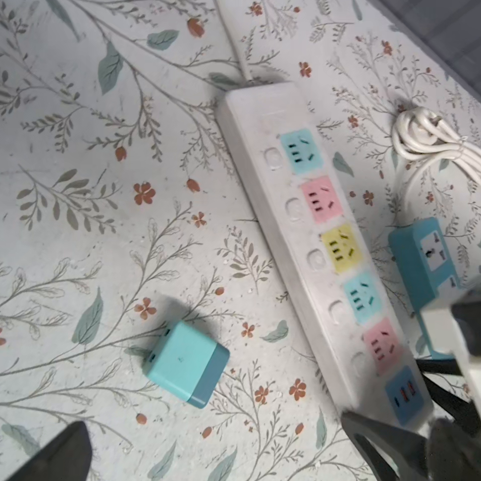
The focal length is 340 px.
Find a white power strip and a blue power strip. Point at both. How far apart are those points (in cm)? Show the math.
White power strip: at (354, 332), depth ≈ 27.3 cm
Blue power strip: at (417, 244), depth ≈ 35.1 cm
Offset across the image ≈ 11.0 cm
Depth offset = 35.1 - 27.3 = 7.8 cm
Distance = sqrt(offset across the image^2 + depth offset^2) = sqrt(11.0^2 + 7.8^2) = 13.5 cm
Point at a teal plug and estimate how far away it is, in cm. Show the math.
Position in the image: (185, 364)
Edge pixels: (156, 344), (217, 381)
Size in pixels = sqrt((217 - 156)^2 + (381 - 344)^2) = 71 px
Actual size ≈ 4.8 cm
Depth = focal length * actual size / size in pixels = 340 * 4.8 / 71 = 23.0 cm
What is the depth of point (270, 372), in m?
0.283
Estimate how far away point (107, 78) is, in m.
0.254
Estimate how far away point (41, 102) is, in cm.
23.1
